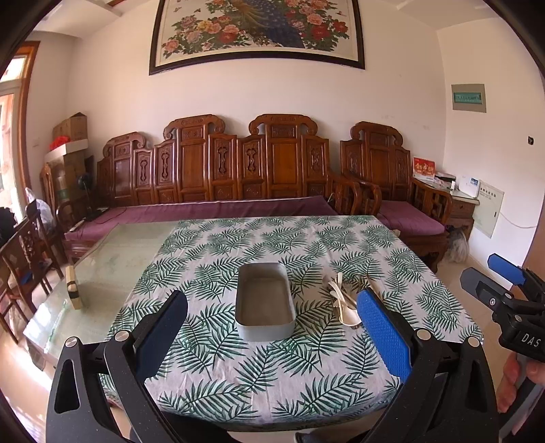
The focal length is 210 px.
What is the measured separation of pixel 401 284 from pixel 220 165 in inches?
55.65

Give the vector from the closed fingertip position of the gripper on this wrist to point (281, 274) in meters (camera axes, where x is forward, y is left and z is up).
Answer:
(0.428, -0.024, -0.080)

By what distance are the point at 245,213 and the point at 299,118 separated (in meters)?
0.849

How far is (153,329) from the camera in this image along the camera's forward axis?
0.248 ft

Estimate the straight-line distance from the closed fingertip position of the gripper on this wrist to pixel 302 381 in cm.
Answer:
29.8

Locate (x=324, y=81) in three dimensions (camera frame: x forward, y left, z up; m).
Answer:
(1.324, -0.419, 1.199)

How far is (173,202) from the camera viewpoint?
60.93 inches

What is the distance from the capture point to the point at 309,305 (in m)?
0.486

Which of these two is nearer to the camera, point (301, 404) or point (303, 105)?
point (301, 404)

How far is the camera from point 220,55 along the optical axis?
3.867ft

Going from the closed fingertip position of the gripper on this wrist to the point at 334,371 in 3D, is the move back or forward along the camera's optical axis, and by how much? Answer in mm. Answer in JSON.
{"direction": "forward", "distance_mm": 189}

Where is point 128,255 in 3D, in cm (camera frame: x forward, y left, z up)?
(65.9, 54.9, -9.0)

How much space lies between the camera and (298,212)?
1300mm

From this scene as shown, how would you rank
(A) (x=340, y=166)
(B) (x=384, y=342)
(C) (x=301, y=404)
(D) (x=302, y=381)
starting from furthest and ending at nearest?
(A) (x=340, y=166) > (D) (x=302, y=381) > (C) (x=301, y=404) > (B) (x=384, y=342)

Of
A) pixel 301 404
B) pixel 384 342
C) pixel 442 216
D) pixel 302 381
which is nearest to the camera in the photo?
pixel 384 342

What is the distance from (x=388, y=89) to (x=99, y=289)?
2285 mm

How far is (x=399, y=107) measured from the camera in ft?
4.536

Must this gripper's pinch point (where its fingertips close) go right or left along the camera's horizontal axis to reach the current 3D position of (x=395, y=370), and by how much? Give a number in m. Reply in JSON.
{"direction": "right", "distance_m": 0.053}

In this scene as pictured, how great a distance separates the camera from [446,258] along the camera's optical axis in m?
1.365

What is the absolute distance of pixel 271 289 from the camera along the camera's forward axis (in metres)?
0.534

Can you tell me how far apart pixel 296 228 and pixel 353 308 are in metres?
0.458

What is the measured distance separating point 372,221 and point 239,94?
4.345ft

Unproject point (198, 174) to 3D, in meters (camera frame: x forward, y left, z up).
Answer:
(1.510, 0.569, 0.446)

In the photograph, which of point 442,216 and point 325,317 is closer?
point 325,317

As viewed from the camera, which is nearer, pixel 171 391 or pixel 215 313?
pixel 171 391

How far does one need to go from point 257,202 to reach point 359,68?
1.453m

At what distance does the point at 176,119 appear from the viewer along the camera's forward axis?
55.02 inches
